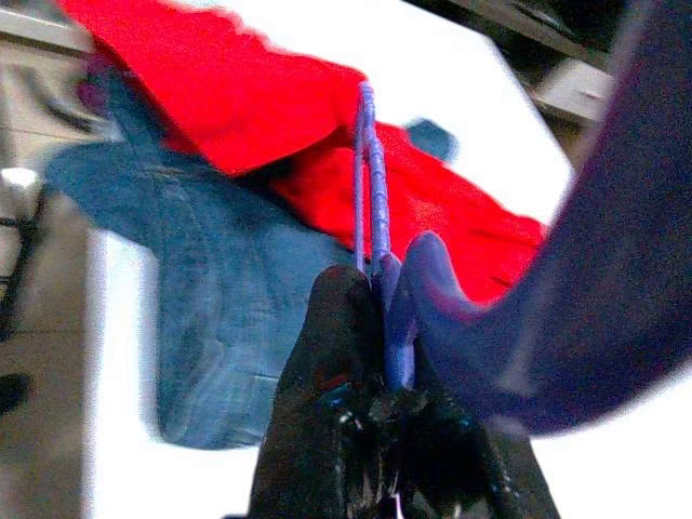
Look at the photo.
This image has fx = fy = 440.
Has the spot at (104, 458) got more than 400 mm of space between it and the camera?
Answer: No
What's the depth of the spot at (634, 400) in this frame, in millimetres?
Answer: 70 mm
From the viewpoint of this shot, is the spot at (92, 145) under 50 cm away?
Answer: Yes
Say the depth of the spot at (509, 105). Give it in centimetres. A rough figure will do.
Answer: 72 cm
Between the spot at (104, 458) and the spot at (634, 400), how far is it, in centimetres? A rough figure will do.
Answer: 22 cm
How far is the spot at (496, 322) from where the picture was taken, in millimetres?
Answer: 68 mm
